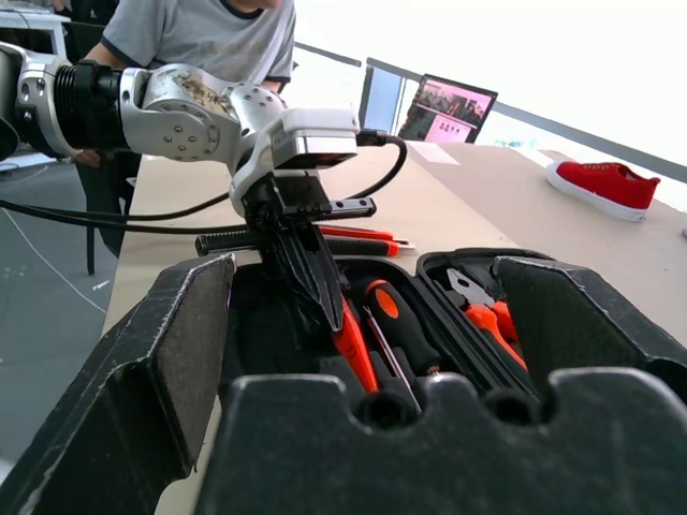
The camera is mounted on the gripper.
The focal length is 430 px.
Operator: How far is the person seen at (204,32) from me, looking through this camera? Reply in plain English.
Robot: Roughly 0.954 meters from the viewpoint.
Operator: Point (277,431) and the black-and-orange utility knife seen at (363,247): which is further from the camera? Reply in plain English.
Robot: That's the black-and-orange utility knife seen at (363,247).
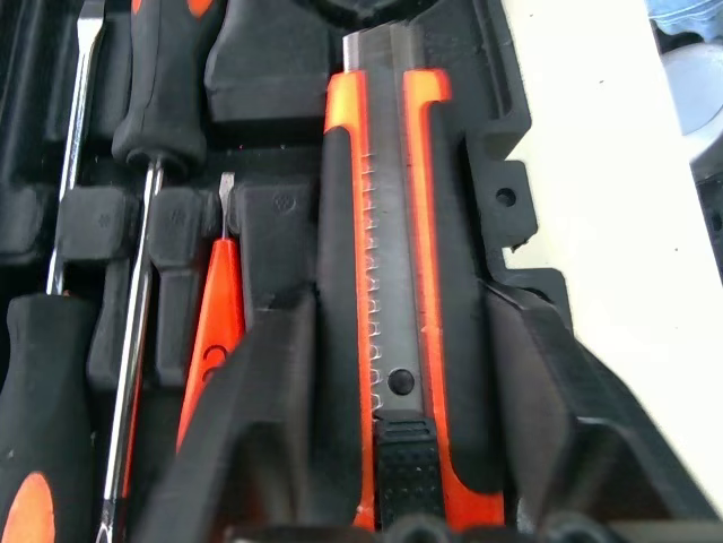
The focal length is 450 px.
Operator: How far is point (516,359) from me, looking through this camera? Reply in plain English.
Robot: Roughly 0.079 meters from the viewpoint.
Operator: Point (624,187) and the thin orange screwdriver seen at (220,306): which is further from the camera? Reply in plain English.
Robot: That's point (624,187).
